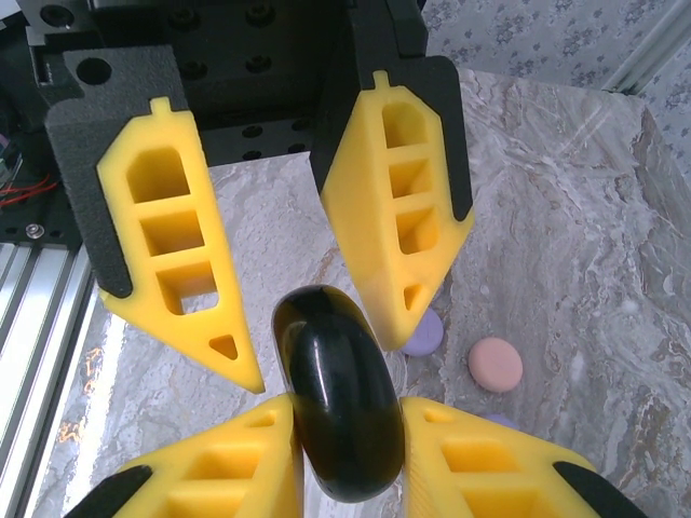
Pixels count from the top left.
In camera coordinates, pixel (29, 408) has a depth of 0.310 m.
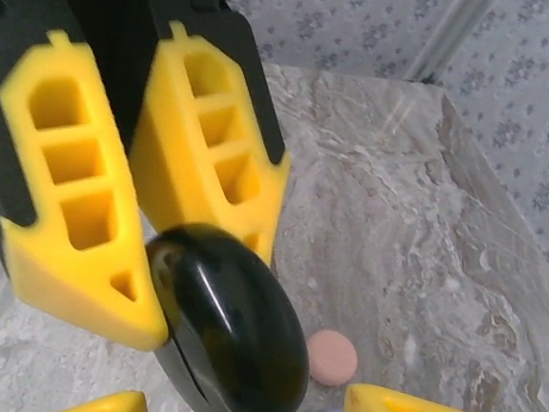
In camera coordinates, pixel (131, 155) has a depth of 0.133 m.
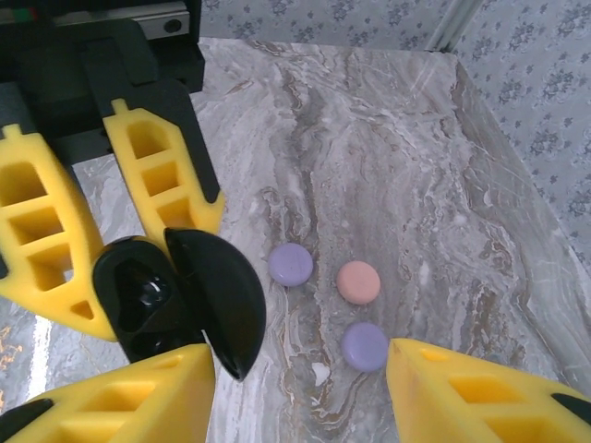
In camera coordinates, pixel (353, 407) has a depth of 0.350 m.
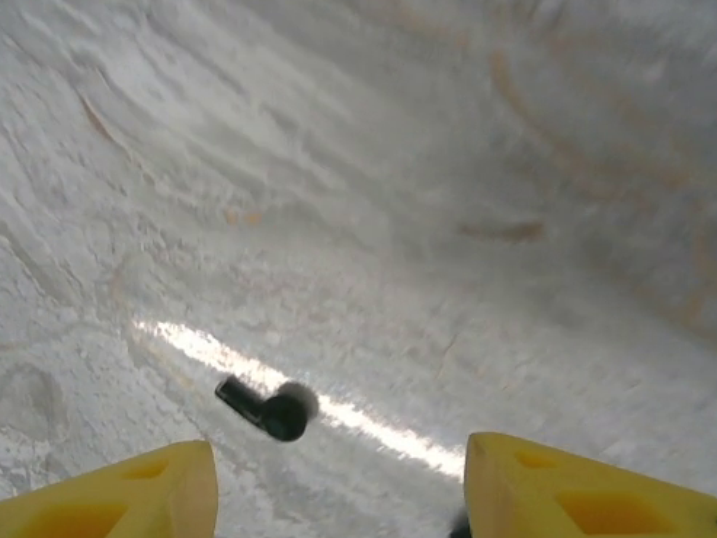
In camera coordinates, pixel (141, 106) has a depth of 0.183 m.
